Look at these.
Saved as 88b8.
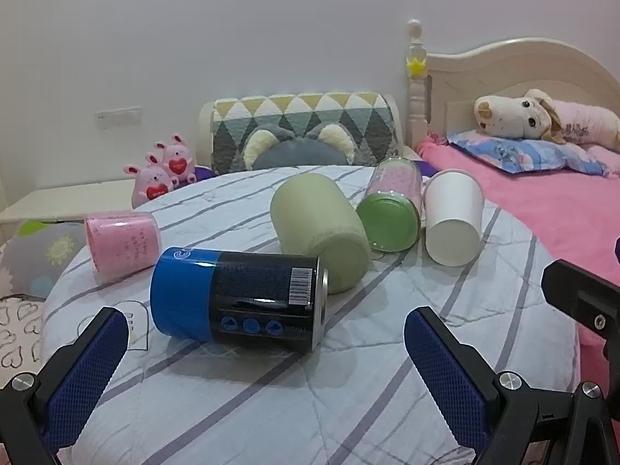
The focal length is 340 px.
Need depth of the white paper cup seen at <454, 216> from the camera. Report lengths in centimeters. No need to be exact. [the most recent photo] 26 centimeters.
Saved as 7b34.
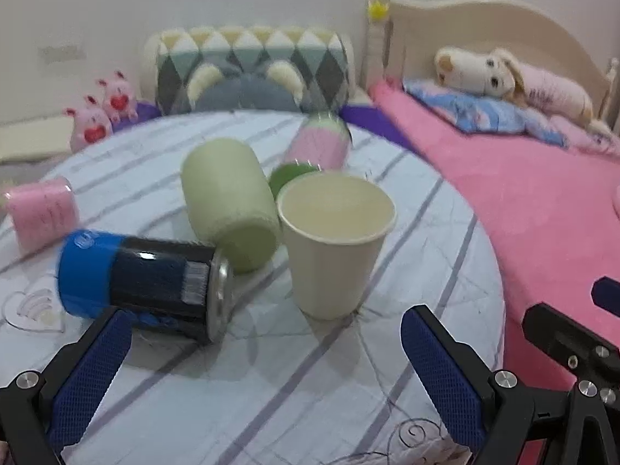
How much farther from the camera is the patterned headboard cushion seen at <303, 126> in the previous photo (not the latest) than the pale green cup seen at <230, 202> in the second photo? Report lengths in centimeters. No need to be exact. 88 centimeters.
